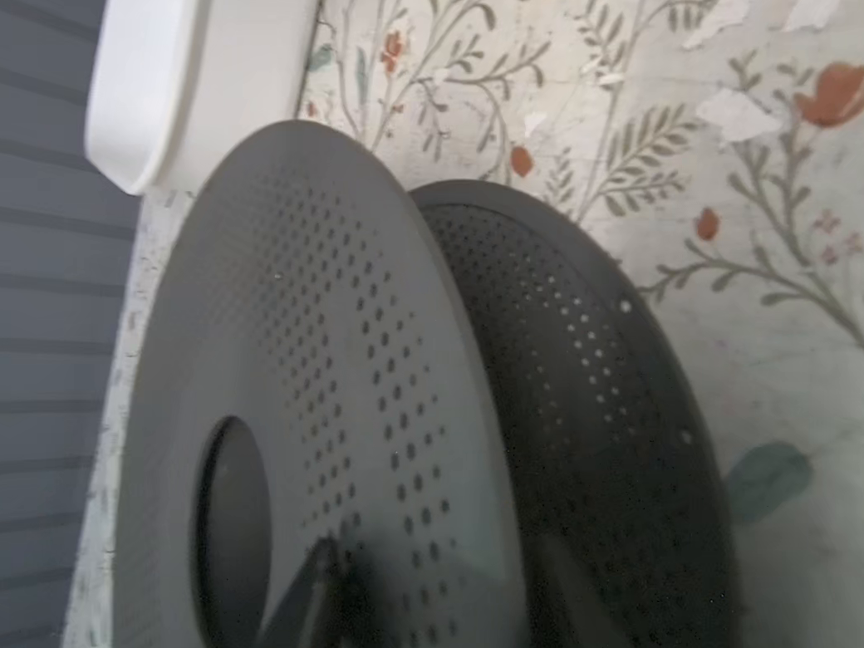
how much to nudge the hand left or right for the top flange at <329, 287>
Reply in plain English.
Answer: 21 mm left, approximately.
How far in front of the end effector tip, along its axis, is the top flange at <329, 287>? Reply in plain English.
Answer: It's 39 mm.
Is the top flange at <329, 287> higher or lower than the gripper's aim point in the wrist camera, and by what distance? Reply in plain English.
Answer: Roughly 30 mm up.
